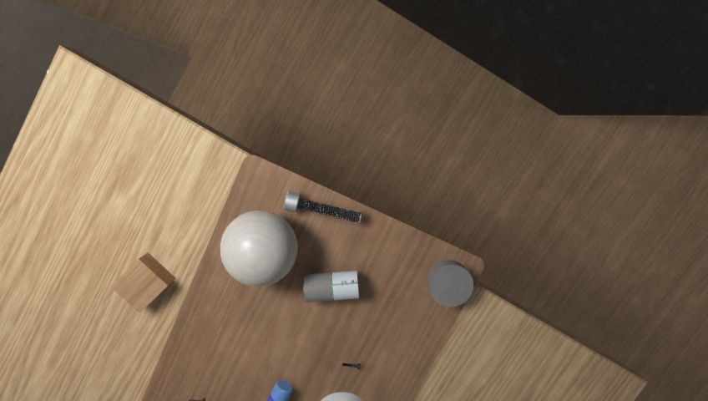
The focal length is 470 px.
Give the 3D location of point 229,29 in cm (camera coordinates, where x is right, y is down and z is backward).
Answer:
(-27.2, -37.2, -101.5)

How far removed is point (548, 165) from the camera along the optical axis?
107.8 cm

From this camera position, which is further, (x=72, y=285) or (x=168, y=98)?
(x=168, y=98)

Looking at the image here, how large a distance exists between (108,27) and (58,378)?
47.7 cm

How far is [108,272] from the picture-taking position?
1.476ft

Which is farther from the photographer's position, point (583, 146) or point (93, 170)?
point (583, 146)

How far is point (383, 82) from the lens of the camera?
1.039 m

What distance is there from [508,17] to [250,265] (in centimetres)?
54.7

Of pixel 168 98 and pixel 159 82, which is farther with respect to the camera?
pixel 168 98

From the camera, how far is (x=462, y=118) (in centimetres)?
105.6

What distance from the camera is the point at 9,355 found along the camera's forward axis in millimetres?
464

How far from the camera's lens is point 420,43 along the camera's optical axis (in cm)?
102.5

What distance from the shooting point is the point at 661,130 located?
3.500 ft

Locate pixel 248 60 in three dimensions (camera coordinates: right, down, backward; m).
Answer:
(-0.233, -0.309, -1.027)

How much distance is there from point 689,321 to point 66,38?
4.642 ft

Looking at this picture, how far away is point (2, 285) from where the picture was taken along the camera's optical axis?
17.75 inches

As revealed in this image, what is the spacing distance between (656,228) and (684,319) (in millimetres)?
251
